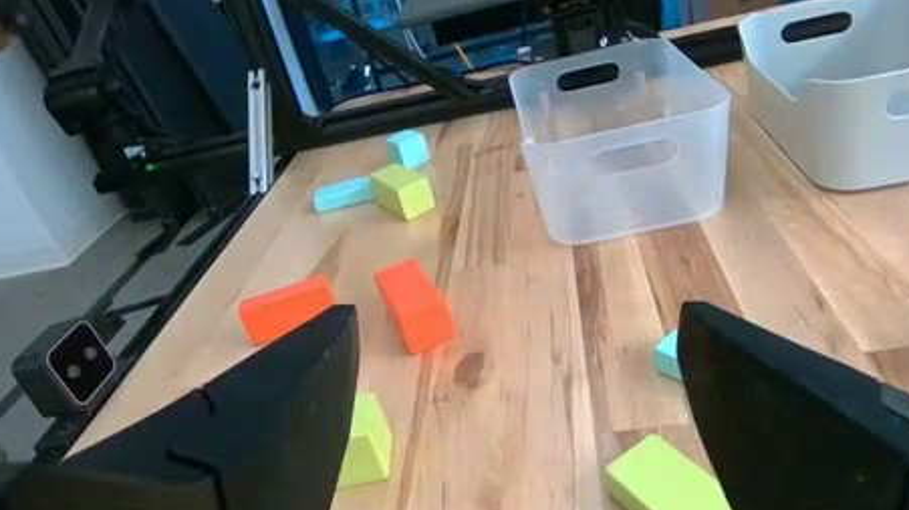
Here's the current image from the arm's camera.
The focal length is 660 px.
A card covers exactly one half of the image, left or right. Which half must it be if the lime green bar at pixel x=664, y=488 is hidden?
right
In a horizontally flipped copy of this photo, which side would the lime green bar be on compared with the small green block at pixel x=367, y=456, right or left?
left
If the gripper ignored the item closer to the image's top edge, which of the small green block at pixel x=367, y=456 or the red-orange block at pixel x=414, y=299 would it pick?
the small green block
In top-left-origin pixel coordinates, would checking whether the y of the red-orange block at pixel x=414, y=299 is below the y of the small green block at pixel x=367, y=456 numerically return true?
yes
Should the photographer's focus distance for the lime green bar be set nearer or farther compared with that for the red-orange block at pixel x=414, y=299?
nearer
